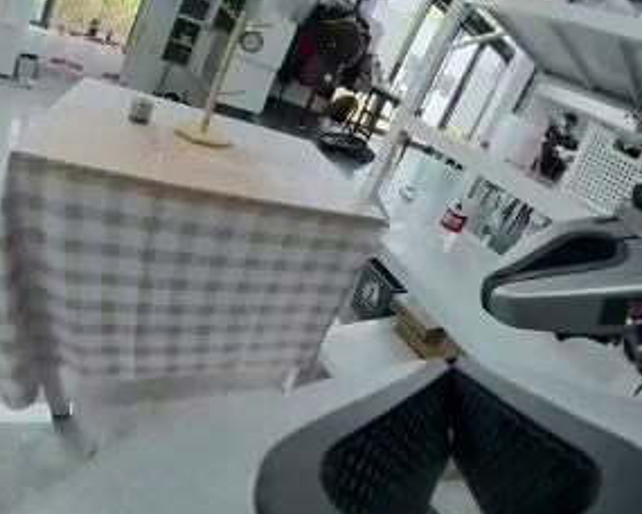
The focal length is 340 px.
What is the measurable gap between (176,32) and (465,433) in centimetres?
370.2

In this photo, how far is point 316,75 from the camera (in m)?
3.51

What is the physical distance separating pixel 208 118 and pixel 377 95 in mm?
3868

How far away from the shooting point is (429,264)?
3.070ft

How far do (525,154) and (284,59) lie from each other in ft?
11.57

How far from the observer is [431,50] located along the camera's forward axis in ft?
2.74

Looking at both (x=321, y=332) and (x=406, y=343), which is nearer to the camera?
(x=321, y=332)

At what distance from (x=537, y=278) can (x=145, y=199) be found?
0.68 meters

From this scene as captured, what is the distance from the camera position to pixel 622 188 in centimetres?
61.9

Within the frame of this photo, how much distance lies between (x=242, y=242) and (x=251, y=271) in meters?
0.09

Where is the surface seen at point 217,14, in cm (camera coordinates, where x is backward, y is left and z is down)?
(-284.1, 112.6, -214.7)

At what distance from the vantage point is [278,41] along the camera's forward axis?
10.311ft

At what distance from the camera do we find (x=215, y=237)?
2.482 feet

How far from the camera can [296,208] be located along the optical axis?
30.81 inches

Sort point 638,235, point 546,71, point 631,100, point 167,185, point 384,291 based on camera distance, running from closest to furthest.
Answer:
point 638,235
point 167,185
point 631,100
point 546,71
point 384,291

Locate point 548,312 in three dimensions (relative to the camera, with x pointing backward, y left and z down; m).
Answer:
(-0.143, -0.108, 0.032)

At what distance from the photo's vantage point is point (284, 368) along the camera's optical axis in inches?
43.68

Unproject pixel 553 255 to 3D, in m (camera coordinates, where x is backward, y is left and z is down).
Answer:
(-0.174, -0.138, 0.004)

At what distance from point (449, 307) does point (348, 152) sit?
3008 mm

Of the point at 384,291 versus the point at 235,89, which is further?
the point at 235,89

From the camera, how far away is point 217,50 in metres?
3.06

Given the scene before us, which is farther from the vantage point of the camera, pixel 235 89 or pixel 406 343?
pixel 235 89

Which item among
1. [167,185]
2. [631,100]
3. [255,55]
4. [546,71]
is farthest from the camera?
[255,55]
